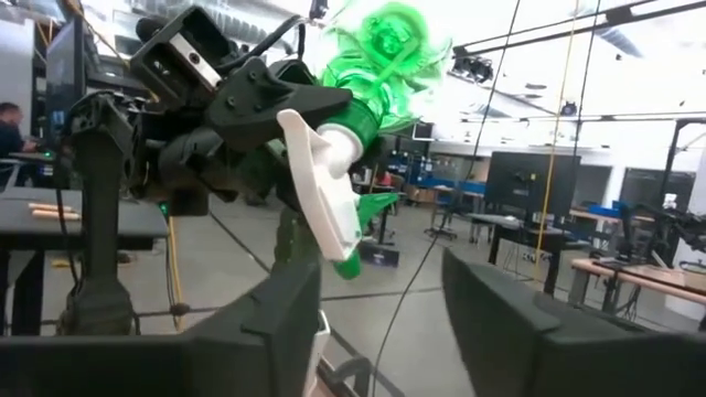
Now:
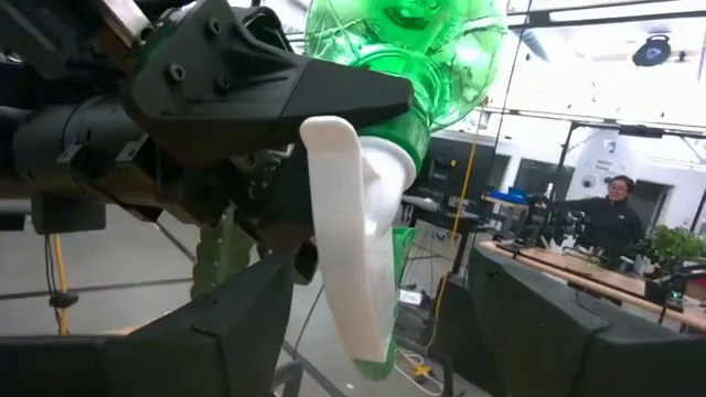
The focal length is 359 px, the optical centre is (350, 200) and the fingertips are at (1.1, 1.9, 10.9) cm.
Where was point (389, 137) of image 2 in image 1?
[342, 123]
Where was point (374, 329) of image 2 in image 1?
[334, 237]
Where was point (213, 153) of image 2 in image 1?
[252, 144]
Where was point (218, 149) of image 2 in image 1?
[254, 141]
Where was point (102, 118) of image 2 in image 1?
[202, 136]
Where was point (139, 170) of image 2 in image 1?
[219, 161]
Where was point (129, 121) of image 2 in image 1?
[215, 135]
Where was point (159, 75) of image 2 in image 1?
[222, 103]
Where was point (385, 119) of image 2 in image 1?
[338, 113]
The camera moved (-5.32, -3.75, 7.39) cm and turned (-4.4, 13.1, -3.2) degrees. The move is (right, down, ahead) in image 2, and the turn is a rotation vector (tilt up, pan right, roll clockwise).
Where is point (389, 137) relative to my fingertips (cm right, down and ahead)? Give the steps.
Match in image 1: (342, 123)
Lens distortion: small
Without the rotation = (342, 123) rotated by (4.4, -13.1, 3.2) degrees = (262, 88)
Parallax in x = 262 − 389 = -127 px
Pixels from centre = 262 − 350 = -88 px
Depth = (focal length × move right − pixels from centre × move ahead) ÷ parallax = (359 × (-5.32) − (-88) × 7.39) ÷ (-127) = (-1909.88 − (-650.32)) ÷ (-127) = -1259.56 ÷ (-127) = 9.9 cm
Right of the camera = (x − centre x) × depth ÷ focal length = (389 − 350) × 9.9 ÷ 359 = 1.1 cm
Down from the camera = (y − centre y) × depth ÷ focal length = (137 − 200) × 9.9 ÷ 359 = -1.7 cm
From the fingertips = (right, down, depth) − fingertips = (1.1, -1.7, 9.9) − (1.1, 1.9, 10.9) = (0.0, -3.6, -1.0) cm
Between the fingers? no
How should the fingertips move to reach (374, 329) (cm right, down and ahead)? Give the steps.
Match in image 1: (334, 237)
Lens distortion: small
Without the rotation = (334, 237) rotated by (4.4, -13.1, 3.2) degrees = (248, 207)
Parallax in x = 248 − 374 = -126 px
Pixels from centre = 248 − 350 = -102 px
Depth = (focal length × move right − pixels from centre × move ahead) ÷ parallax = (359 × (-5.32) − (-102) × 7.39) ÷ (-126) = (-1909.88 − (-753.78)) ÷ (-126) = -1156.1 ÷ (-126) = 9.2 cm
Right of the camera = (x − centre x) × depth ÷ focal length = (374 − 350) × 9.2 ÷ 359 = 0.6 cm
Down from the camera = (y − centre y) × depth ÷ focal length = (329 − 200) × 9.2 ÷ 359 = 3.3 cm
From the fingertips = (right, down, depth) − fingertips = (0.6, 3.3, 9.2) − (1.1, 1.9, 10.9) = (-0.5, 1.4, -1.7) cm
Between the fingers? yes
